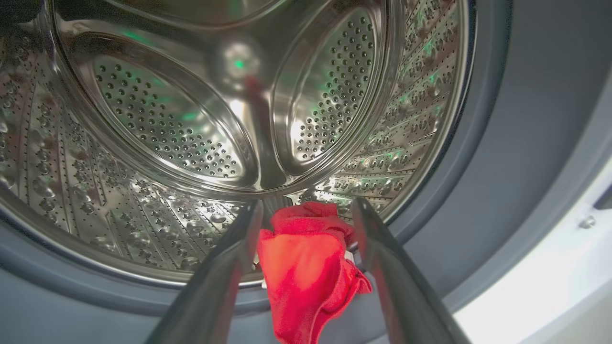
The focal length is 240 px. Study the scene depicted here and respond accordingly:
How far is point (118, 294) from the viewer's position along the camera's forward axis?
0.600 feet

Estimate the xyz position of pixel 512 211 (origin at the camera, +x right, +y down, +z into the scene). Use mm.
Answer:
(95, 21, 103)

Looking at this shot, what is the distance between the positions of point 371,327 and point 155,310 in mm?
173

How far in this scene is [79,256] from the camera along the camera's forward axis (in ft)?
0.58

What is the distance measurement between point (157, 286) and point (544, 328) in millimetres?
304

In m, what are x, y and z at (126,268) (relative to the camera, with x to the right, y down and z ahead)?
(-0.158, 0.091, 0.201)

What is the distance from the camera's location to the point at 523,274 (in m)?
0.12

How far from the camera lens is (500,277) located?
115 mm

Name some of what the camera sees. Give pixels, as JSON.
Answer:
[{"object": "red garment", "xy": [306, 272]}]

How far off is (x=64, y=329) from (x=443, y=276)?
24.1 cm

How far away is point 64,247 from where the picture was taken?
0.17 m

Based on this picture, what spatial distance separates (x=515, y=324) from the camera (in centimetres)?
15.6

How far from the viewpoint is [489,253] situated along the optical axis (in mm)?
113

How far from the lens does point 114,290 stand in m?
0.18
